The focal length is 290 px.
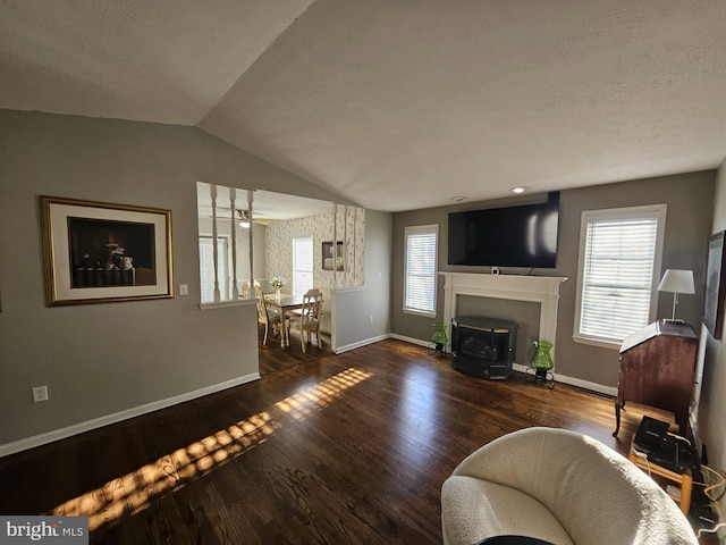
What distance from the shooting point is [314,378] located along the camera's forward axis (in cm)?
358

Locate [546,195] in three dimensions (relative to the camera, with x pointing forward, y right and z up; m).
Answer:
(3.58, 2.29, 0.96)

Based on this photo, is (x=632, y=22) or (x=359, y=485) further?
(x=359, y=485)

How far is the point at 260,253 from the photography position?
24.0 feet

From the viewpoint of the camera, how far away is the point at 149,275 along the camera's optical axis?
9.01 feet

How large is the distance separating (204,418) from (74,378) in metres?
1.10

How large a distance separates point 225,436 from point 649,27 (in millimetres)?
3689

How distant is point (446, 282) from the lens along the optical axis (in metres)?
4.52

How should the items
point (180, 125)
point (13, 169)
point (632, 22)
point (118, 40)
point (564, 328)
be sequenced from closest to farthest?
point (632, 22), point (118, 40), point (13, 169), point (180, 125), point (564, 328)

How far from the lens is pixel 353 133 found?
2568mm

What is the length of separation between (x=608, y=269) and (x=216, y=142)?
453 cm

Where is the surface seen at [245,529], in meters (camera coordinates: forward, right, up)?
(1.60, -0.65, -1.43)

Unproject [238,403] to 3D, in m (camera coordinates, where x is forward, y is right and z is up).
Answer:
(2.99, -1.30, -1.37)

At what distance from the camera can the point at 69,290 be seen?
2365mm

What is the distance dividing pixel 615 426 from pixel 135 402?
4504mm

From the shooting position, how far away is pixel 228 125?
2.77 meters

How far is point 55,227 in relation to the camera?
2.27 m

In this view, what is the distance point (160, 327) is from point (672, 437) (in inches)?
167

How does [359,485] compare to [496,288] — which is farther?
[496,288]

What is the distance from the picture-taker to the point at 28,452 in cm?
221

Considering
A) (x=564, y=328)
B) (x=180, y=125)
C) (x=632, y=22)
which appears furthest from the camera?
(x=564, y=328)

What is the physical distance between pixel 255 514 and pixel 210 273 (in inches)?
215

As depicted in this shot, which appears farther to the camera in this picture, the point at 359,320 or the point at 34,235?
the point at 359,320
